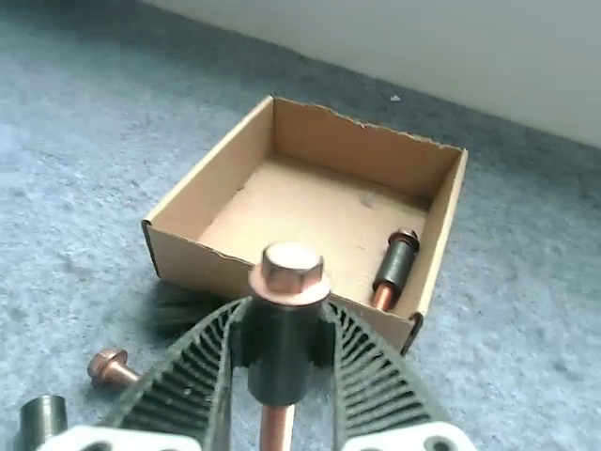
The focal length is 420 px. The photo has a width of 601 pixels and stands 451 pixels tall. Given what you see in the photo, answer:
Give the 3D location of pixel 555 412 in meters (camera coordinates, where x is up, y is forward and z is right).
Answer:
(-0.095, 0.216, 0.124)

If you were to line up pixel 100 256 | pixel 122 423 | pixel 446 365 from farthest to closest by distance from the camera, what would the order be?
1. pixel 100 256
2. pixel 446 365
3. pixel 122 423

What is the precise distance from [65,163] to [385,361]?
12.66 inches

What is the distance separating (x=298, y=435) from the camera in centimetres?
20.0

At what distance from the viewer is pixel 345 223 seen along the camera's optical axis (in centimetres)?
30.0

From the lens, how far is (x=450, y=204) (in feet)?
0.801

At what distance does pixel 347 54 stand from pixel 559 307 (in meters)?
0.340

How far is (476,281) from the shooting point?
27.4 centimetres

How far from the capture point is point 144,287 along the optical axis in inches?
9.96

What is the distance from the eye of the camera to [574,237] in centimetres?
31.0

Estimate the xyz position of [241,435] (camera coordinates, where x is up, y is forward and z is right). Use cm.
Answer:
(-9.8, 19.8, -3.2)

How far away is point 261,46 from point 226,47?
0.041 metres

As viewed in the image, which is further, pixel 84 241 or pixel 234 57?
pixel 234 57

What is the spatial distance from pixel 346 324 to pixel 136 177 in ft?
0.860

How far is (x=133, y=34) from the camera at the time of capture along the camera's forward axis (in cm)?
50.9

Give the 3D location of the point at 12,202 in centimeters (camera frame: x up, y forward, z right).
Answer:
(1.6, 29.5, -20.7)

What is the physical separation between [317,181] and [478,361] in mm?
169

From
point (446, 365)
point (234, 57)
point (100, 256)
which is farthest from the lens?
point (234, 57)

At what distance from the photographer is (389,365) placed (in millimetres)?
94

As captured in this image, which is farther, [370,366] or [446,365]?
[446,365]

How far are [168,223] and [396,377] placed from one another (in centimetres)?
18.0

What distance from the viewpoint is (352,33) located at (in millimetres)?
456

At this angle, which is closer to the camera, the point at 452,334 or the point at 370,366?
the point at 370,366
